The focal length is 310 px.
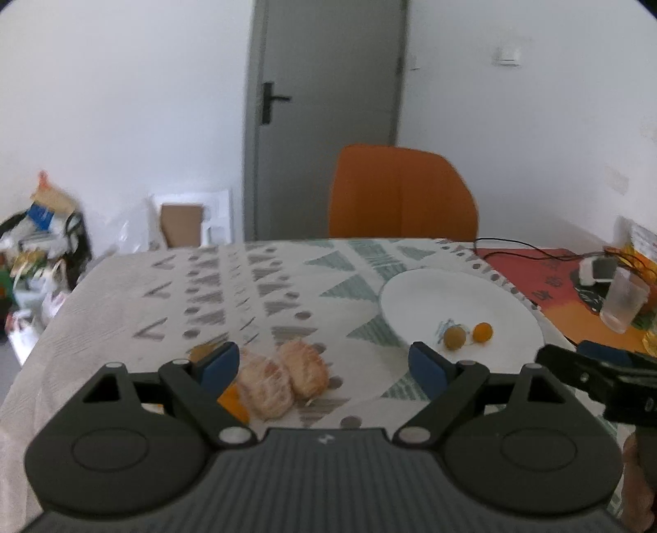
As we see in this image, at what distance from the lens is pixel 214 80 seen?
1262 mm

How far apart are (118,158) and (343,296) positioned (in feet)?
5.244

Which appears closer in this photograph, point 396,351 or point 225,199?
point 396,351

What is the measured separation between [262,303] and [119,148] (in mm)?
1553

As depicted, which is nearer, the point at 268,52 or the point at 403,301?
the point at 403,301

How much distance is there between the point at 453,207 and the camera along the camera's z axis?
0.829 metres

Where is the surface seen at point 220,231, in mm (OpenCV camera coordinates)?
(-586, -237, 1625)

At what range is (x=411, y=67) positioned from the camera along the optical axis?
138.8 centimetres

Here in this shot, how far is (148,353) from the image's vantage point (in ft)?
0.876

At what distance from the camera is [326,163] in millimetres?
1640

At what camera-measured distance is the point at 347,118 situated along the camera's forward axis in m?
1.545

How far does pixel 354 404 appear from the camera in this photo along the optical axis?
24.8 centimetres

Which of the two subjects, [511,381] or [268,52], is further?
[268,52]

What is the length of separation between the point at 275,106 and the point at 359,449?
5.443ft

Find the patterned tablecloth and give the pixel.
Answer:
[229, 287]

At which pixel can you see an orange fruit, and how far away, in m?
(234,403), 0.206 m

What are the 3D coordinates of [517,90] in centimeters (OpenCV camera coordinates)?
(69.4, -66.8, 80.0)

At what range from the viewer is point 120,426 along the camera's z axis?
53mm

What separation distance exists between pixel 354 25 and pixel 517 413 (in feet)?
6.114
